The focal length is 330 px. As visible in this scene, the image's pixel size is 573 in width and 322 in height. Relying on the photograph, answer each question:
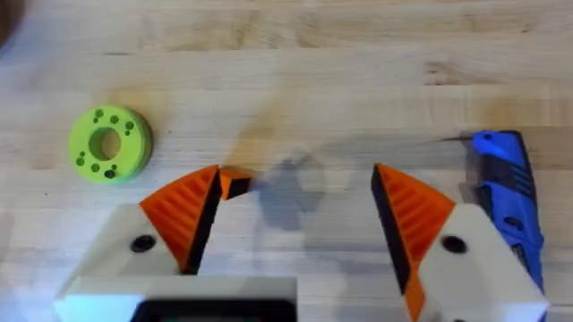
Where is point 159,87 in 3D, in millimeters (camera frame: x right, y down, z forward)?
(-152, -81, 382)

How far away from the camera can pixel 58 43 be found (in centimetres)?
39.4

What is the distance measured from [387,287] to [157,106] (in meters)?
0.328

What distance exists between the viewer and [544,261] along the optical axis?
0.342m

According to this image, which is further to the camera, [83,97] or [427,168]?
[83,97]

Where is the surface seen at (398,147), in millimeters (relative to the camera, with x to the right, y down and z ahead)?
(118, -10, 358)

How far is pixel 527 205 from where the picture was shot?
30.9 cm

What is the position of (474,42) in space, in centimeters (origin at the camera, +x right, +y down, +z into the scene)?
(20.1, -12.4, 35.6)

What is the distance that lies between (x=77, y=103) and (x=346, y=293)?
381mm

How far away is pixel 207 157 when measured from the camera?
0.374 meters

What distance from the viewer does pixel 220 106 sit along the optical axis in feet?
1.231

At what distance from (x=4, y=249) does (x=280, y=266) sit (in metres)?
0.330

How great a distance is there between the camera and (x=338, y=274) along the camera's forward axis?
358 millimetres

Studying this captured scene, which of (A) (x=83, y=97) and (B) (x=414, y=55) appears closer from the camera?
(B) (x=414, y=55)

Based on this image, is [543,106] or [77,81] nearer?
[543,106]

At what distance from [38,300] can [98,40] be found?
315mm

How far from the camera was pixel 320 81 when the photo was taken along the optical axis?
0.367m

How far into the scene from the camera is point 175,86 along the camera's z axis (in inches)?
14.97

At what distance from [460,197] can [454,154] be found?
0.047m

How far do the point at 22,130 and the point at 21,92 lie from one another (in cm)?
4.6

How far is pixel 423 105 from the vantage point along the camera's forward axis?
0.358m
